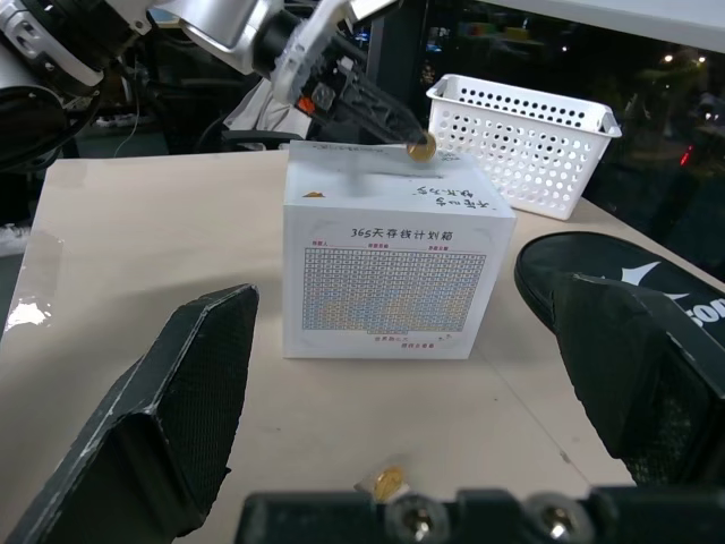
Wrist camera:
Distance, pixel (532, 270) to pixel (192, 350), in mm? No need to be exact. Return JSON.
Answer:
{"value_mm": 473}
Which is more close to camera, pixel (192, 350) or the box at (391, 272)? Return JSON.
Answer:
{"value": "pixel (192, 350)"}
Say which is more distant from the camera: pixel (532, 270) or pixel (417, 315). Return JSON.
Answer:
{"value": "pixel (532, 270)"}
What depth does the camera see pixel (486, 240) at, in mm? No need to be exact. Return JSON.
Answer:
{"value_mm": 320}
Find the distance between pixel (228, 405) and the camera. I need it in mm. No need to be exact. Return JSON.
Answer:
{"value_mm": 81}
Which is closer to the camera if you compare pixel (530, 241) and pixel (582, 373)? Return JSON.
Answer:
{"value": "pixel (582, 373)"}
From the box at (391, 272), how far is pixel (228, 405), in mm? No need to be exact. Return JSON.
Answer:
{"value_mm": 251}
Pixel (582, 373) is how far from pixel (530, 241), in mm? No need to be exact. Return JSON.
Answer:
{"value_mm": 476}
